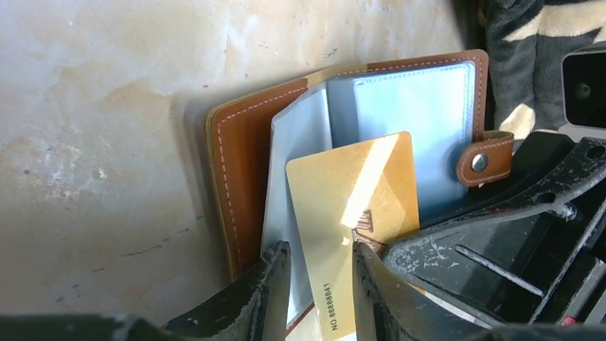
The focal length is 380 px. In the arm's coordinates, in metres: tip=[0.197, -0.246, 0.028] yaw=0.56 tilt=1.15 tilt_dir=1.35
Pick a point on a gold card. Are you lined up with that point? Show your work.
Gold card: at (352, 184)
Where the gripper would land if lowered straight down: (318, 249)
Error right in the image ≈ 0.009 m
Error up in the image ≈ 0.026 m
Image right, in the arm's axes = (cos(yaw), sin(yaw)) = (cos(0.56), sin(0.56)) = (0.847, 0.531)
Image up, in the arm's axes = (-sin(yaw), cos(yaw)) = (-0.531, 0.847)
Move = error right × image right + error up × image up = 0.009 × (0.847, 0.531) + 0.026 × (-0.531, 0.847) = (-0.006, 0.027) m
New position = tip + move = (0.197, -0.246) + (-0.006, 0.027) = (0.191, -0.219) m
Distance to move = √((-0.006)² + 0.027²) = 0.028 m
Lined up (within 0.02 m)? 0.028 ≥ 0.02, so no
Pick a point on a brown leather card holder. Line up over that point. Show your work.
Brown leather card holder: at (238, 122)
Where the gripper would land if lowered straight down: (318, 249)
Error right in the image ≈ -0.032 m
Error up in the image ≈ 0.048 m
Image right, in the arm's axes = (cos(yaw), sin(yaw)) = (cos(0.56), sin(0.56)) = (0.847, 0.531)
Image up, in the arm's axes = (-sin(yaw), cos(yaw)) = (-0.531, 0.847)
Move = error right × image right + error up × image up = -0.032 × (0.847, 0.531) + 0.048 × (-0.531, 0.847) = (-0.053, 0.024) m
New position = tip + move = (0.197, -0.246) + (-0.053, 0.024) = (0.144, -0.222) m
Distance to move = √((-0.053)² + 0.024²) = 0.058 m
Lined up before moving (within 0.02 m)? 0.058 ≥ 0.02, so no
